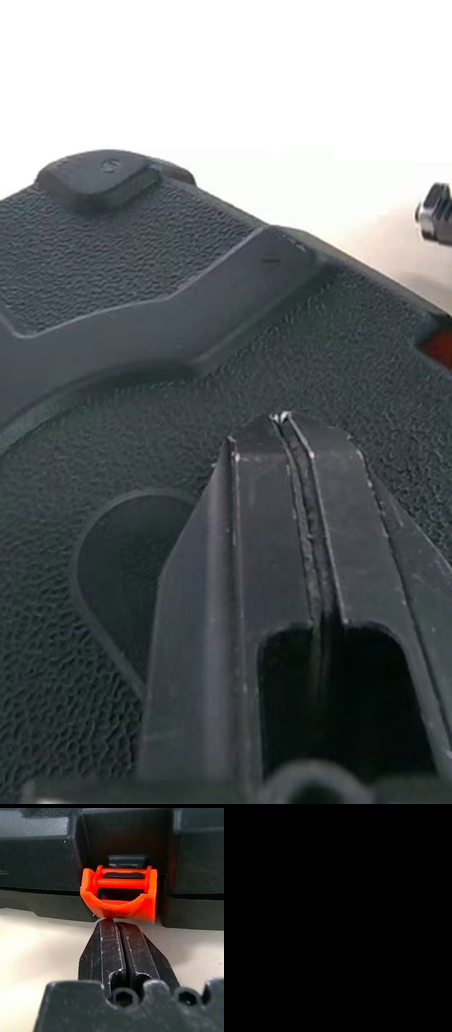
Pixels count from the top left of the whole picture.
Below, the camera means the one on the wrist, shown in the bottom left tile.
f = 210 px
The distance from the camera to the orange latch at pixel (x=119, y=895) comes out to 0.087 m.
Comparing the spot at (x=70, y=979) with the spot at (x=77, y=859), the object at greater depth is the spot at (x=70, y=979).
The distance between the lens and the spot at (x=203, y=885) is 0.082 m.
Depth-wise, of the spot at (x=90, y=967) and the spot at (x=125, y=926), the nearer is the spot at (x=90, y=967).
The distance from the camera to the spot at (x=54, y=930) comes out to 0.130 m.
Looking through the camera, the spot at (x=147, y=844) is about 0.081 m away.
